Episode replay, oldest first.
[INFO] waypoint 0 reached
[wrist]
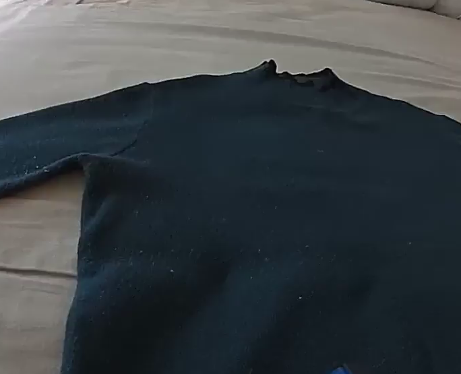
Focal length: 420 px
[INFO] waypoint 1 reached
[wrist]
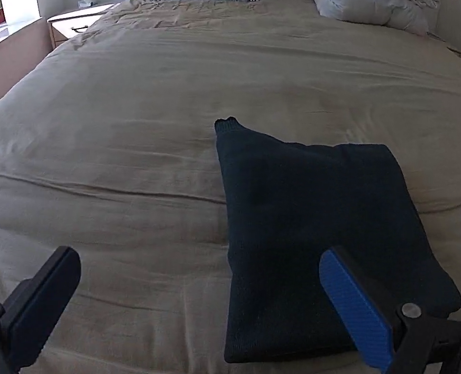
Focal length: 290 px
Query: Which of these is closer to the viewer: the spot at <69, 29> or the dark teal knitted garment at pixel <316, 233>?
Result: Closer: the dark teal knitted garment at pixel <316, 233>
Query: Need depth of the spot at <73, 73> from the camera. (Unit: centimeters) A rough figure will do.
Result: That's 60cm.
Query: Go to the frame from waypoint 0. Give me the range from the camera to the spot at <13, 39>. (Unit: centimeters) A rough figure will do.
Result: About 65cm from the camera.
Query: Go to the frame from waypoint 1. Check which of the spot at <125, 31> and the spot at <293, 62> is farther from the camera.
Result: The farther one is the spot at <125, 31>.
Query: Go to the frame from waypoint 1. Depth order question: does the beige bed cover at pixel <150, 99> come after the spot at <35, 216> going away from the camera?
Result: yes
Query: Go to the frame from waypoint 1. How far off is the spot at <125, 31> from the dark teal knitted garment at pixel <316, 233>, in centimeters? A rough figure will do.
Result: 95cm or so.
